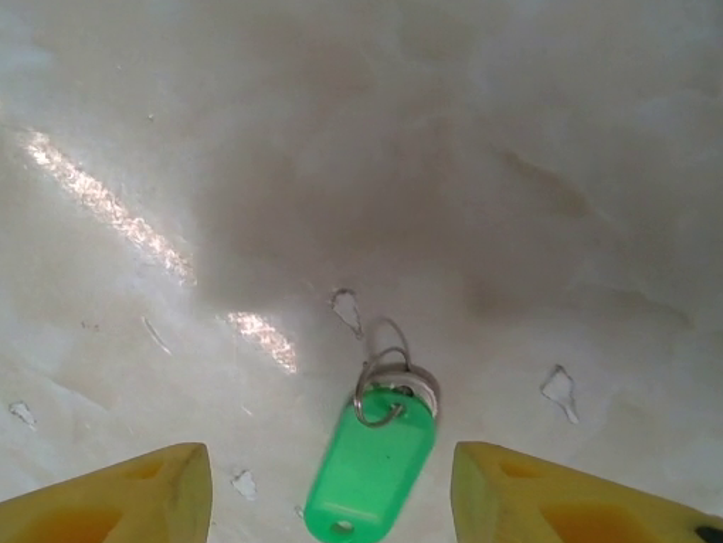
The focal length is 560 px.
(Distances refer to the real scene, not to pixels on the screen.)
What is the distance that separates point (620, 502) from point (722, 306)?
70mm

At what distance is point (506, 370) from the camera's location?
0.127m

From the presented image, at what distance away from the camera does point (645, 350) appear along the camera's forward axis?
0.412 ft

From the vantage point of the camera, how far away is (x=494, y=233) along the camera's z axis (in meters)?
0.114

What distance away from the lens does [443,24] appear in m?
0.098

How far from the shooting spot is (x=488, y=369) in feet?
0.414

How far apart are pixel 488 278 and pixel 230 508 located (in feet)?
0.283

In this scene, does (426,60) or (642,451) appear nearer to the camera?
(426,60)

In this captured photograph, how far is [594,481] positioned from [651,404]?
0.213ft

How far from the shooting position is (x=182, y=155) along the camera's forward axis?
0.344ft

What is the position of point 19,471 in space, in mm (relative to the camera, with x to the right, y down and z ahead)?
(-85, 50, 133)

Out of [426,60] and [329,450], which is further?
[329,450]

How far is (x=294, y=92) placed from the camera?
0.101 m

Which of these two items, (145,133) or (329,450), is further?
(329,450)

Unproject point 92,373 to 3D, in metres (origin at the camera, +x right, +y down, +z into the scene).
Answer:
(-0.061, 0.023, 0.123)

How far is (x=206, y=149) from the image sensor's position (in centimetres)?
10.5

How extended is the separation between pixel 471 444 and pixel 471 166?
5.1 centimetres

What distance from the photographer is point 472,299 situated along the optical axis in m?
0.119

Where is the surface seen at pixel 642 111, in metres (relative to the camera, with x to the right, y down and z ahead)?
(0.052, -0.030, 0.105)

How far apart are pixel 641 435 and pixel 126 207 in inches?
4.98

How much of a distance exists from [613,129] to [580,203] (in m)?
0.015
